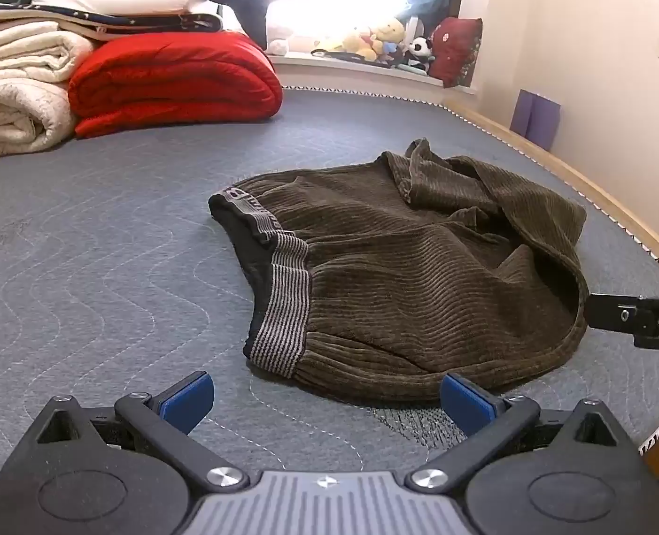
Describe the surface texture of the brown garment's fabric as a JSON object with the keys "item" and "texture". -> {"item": "brown garment", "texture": "ribbed"}
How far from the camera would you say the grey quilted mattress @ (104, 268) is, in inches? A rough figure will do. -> 13 inches
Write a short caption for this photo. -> Robot gripper approaching crumpled clothing
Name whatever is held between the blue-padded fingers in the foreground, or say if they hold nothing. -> Nothing
